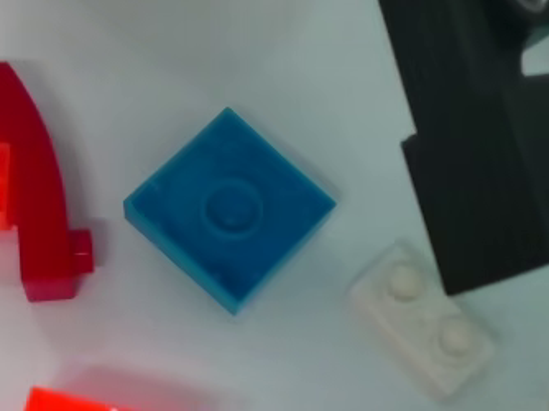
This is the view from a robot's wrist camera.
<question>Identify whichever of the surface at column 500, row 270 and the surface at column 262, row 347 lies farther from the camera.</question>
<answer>The surface at column 262, row 347</answer>
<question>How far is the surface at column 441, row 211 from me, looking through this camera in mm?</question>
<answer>About 122 millimeters</answer>
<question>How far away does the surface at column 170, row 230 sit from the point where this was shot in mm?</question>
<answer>About 207 millimeters</answer>
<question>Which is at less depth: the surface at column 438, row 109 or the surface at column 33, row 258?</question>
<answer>The surface at column 438, row 109</answer>
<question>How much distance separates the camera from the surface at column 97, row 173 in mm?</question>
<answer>About 224 millimeters</answer>
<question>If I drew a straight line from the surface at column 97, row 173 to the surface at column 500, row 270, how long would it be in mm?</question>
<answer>About 126 millimeters</answer>
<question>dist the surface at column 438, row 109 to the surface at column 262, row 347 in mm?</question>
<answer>About 106 millimeters</answer>
